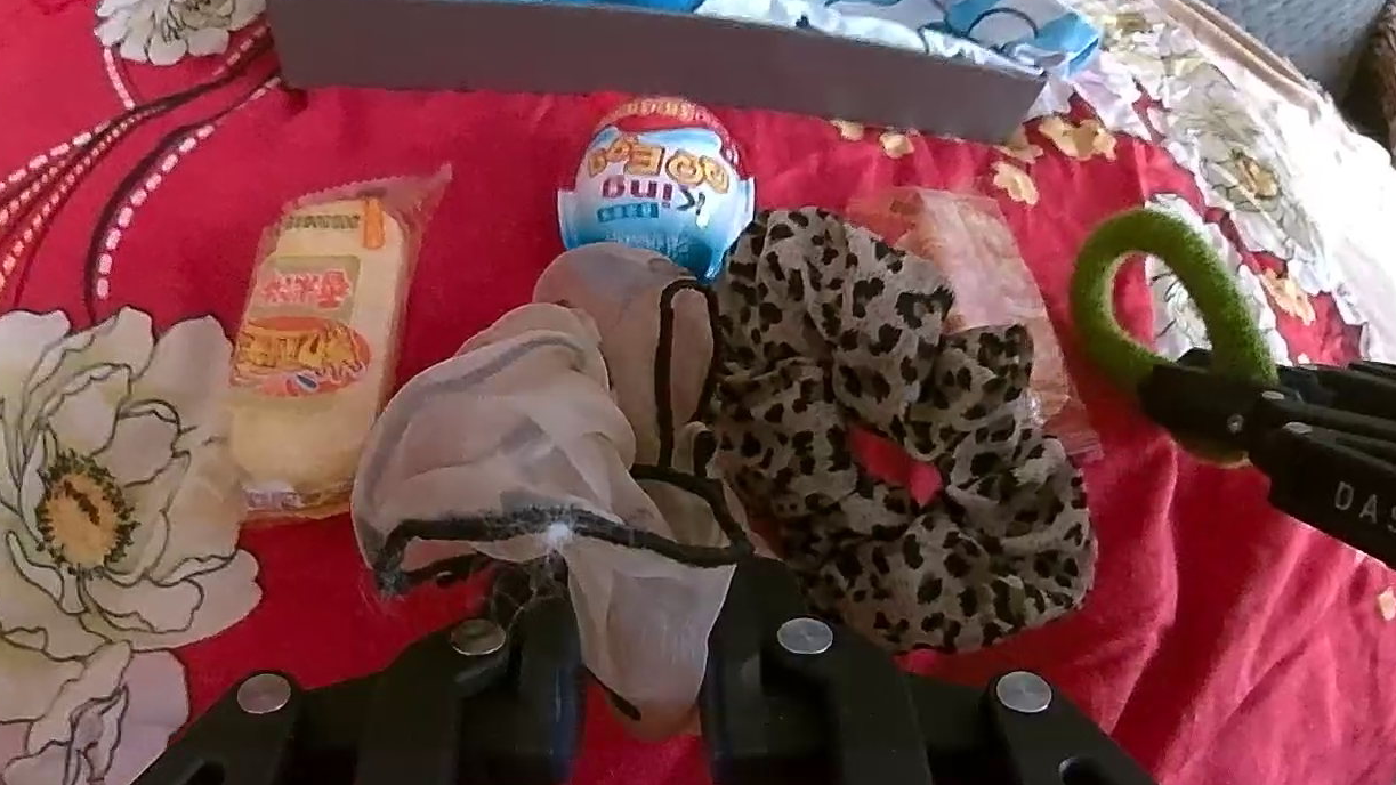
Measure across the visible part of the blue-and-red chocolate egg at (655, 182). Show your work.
True span ≈ 4.8 cm
Endpoints: (578, 166), (754, 204)
Span in pixels = √((754 - 578)² + (204 - 166)²) = 180 px
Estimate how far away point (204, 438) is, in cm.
15.1
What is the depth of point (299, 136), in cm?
20.8
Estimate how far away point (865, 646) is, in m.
0.076
